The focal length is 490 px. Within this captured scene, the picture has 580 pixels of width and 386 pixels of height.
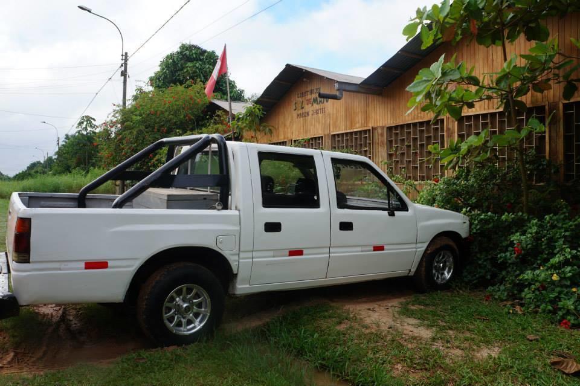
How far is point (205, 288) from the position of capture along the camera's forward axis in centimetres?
421

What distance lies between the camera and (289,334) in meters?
4.45

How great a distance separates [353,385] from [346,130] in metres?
8.98

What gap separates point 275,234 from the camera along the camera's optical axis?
461 centimetres

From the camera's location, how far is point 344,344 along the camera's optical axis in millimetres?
4199

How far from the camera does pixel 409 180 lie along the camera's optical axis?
988cm

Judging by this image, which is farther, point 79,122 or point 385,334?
point 79,122

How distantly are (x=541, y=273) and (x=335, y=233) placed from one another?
8.13ft

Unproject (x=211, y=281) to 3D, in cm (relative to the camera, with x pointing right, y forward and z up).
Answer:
(-69, 423, -77)

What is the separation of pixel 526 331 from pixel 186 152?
367cm

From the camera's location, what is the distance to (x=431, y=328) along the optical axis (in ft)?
15.5

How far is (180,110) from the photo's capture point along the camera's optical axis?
17969mm

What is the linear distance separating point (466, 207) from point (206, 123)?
12151 mm

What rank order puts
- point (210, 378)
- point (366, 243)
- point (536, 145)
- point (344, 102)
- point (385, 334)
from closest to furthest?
point (210, 378) → point (385, 334) → point (366, 243) → point (536, 145) → point (344, 102)

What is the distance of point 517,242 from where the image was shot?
19.8ft

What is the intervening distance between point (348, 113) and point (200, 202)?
26.0ft

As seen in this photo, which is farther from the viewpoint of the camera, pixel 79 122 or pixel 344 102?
pixel 79 122

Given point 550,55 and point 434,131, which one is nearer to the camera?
point 550,55

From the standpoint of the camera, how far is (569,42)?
291 inches

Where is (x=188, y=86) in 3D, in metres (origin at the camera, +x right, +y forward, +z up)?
(-4.41, 21.03, 4.63)

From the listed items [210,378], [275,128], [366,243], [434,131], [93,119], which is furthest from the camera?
[93,119]

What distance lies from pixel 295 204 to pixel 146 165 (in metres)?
13.3

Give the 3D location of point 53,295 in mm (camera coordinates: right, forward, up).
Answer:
(-1781, 3656, -769)
